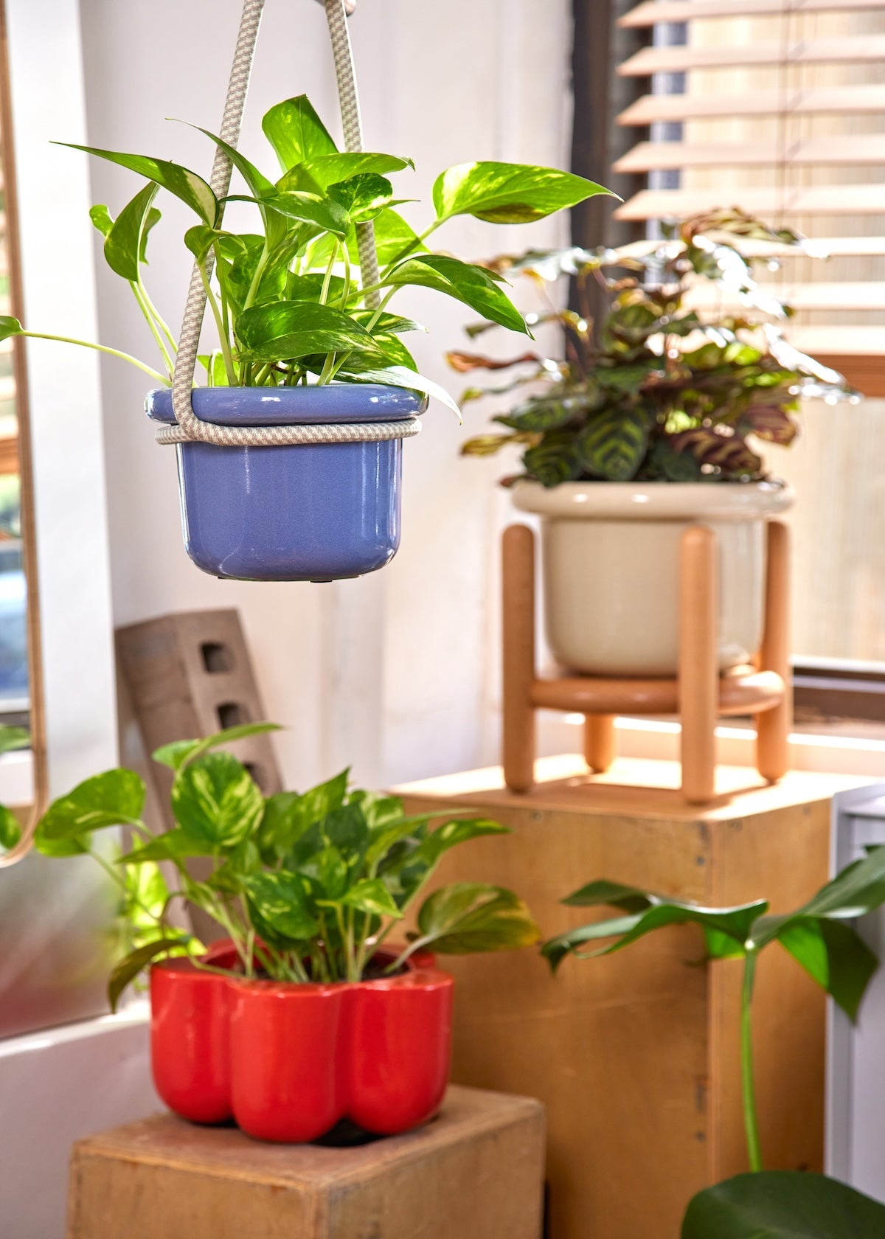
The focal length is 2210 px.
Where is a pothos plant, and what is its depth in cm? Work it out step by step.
Pixel: (282, 869)
Edge pixels: (40, 824), (531, 917)
Size in the image = √((531 − 40)² + (917 − 824)²) = 500 px
Actual size ≈ 36.4 cm
Depth = focal length × actual size / size in the image = 2210 × 36.4 / 500 = 160.9 cm
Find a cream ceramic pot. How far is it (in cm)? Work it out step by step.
Pixel: (644, 568)
Edge pixels: (544, 588), (762, 548)
Size in the image = √((762 − 544)² + (588 − 548)²) = 222 px
Actual size ≈ 18.0 cm
Depth = focal length × actual size / size in the image = 2210 × 18.0 / 222 = 179.2 cm
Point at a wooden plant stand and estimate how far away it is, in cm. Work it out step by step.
Pixel: (655, 692)
Edge pixels: (504, 677), (788, 667)
Size in the image = √((788 − 504)² + (677 − 667)²) = 284 px
Actual size ≈ 23.3 cm
Depth = focal length × actual size / size in the image = 2210 × 23.3 / 284 = 181.3 cm
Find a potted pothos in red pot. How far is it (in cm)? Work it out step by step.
Pixel: (289, 943)
Edge pixels: (88, 779), (445, 1073)
Size in the image = √((445 − 88)² + (1073 − 779)²) = 462 px
Actual size ≈ 33.1 cm
Depth = focal length × actual size / size in the image = 2210 × 33.1 / 462 = 158.3 cm
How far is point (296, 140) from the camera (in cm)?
110.5
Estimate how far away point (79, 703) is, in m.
1.709
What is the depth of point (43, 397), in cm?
169.1
